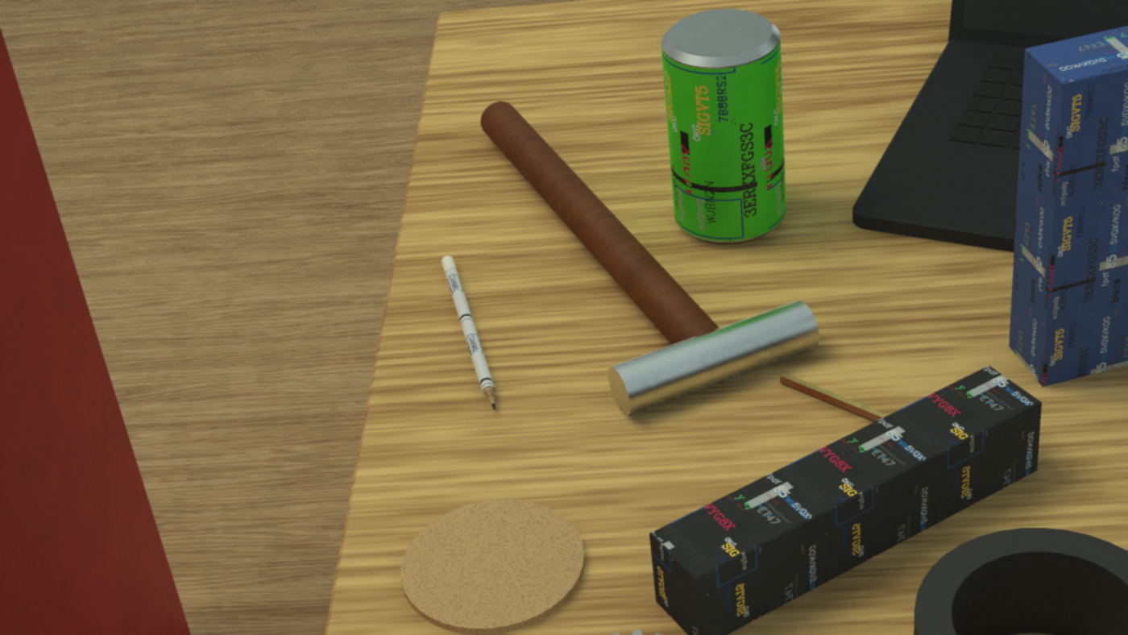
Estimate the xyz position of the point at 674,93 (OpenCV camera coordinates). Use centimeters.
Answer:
(6.2, -12.4, 99.6)

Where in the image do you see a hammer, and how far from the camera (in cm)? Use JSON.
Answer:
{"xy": [649, 286], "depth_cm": 97.4}

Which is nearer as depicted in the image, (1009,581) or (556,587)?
(1009,581)

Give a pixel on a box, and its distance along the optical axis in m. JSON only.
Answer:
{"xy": [844, 504], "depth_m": 0.790}

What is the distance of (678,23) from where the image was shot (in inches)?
39.68

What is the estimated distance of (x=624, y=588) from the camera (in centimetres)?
82.1

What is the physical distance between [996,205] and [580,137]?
10.91 inches

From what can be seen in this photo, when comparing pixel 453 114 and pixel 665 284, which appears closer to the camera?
pixel 665 284

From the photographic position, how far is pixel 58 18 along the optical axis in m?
2.94

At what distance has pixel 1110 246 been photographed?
86.7cm

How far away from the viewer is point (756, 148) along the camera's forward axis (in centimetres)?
100.3

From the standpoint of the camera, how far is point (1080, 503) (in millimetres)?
837

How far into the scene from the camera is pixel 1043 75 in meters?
0.82

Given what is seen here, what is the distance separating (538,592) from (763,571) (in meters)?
0.11

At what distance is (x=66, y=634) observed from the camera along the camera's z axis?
55.67 inches

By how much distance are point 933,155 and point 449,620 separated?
447 millimetres

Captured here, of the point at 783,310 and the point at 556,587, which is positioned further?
the point at 783,310

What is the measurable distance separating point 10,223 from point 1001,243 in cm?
75.1

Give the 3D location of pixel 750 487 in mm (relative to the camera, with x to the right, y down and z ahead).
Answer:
(84, 76, 804)
